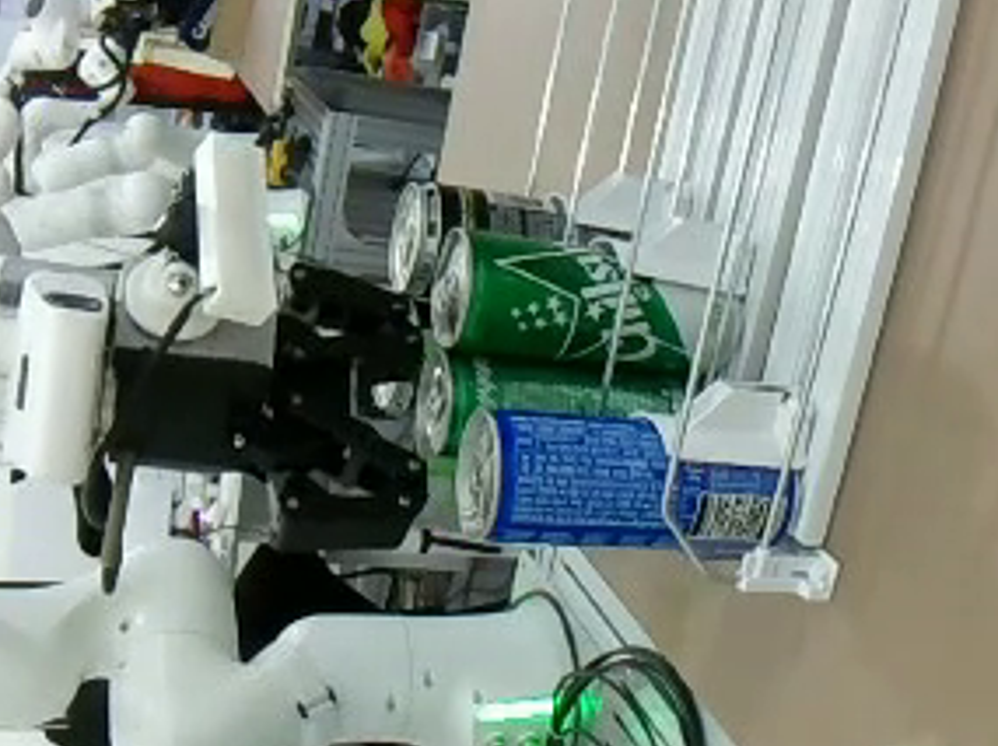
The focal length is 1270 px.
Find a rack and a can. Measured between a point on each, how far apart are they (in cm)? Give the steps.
Rack: at (744, 120), depth ≈ 59.7 cm
Can: at (520, 299), depth ≈ 53.0 cm
Gap across the image ≈ 14.0 cm
Depth gap = 59.7 - 53.0 = 6.7 cm
Total distance = sqrt(gap across the image^2 + depth gap^2) = sqrt(14.0^2 + 6.7^2) = 15.5 cm
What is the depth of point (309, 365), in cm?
54.3
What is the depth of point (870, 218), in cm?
49.6
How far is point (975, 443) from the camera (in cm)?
43.9
